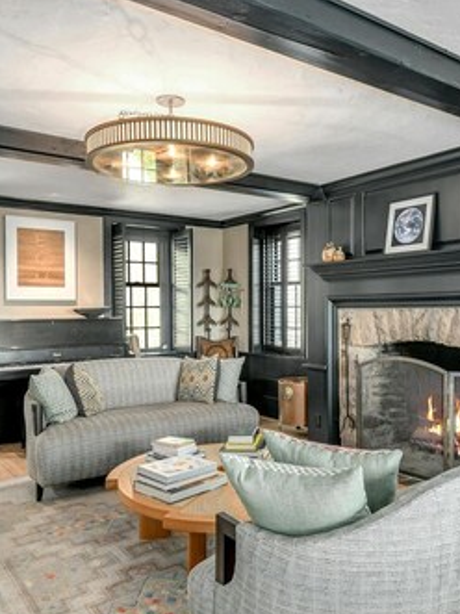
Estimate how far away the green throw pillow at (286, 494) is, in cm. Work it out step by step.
Edge pixels: (230, 486), (367, 499)
True size ≈ 36.5 cm
Apparent size = √((367 - 230)² + (499 - 486)²) = 138 px
Focal length ≈ 600 px
Depth = focal length × true size / apparent size = 600 × 36.5 / 138 = 158.7 cm
